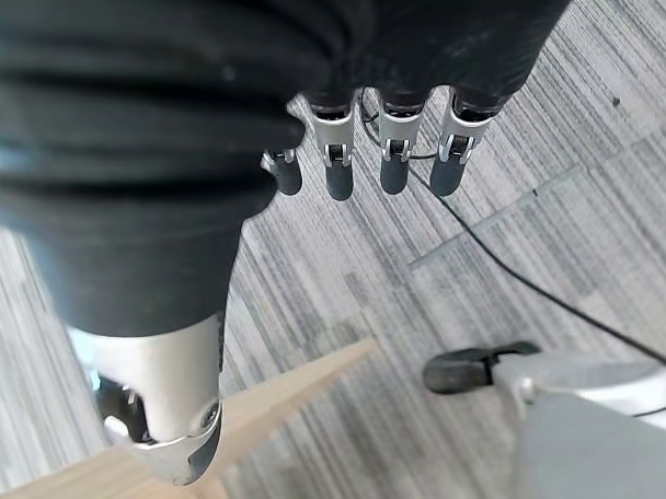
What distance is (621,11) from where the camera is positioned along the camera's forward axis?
57.3 cm

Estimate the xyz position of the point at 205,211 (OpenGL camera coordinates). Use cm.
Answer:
(-2.2, 0.7, -6.1)

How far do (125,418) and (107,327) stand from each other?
2.2 centimetres

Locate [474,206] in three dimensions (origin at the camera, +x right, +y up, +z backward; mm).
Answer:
(230, 70, -580)

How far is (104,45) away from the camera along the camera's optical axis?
45mm

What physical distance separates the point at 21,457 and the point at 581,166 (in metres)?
1.258

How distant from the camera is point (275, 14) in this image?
2.12 inches

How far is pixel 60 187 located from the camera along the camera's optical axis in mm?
52

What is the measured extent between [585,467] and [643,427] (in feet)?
0.139

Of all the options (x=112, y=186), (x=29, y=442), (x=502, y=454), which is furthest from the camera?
(x=29, y=442)

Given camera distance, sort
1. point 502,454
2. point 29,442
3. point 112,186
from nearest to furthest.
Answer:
point 112,186 < point 502,454 < point 29,442

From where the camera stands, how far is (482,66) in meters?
0.086

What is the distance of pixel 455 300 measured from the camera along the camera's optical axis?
57.1 cm

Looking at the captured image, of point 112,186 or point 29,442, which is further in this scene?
point 29,442

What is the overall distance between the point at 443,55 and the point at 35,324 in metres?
1.013

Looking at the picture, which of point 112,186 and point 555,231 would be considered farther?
point 555,231

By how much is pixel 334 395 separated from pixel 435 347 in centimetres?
19.1

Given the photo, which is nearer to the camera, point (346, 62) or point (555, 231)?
point (346, 62)

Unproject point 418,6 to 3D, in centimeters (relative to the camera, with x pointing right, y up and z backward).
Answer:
(1.5, 4.4, -6.5)

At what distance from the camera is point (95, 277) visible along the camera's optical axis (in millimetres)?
60

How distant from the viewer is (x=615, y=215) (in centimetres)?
53.5

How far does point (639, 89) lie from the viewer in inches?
21.71
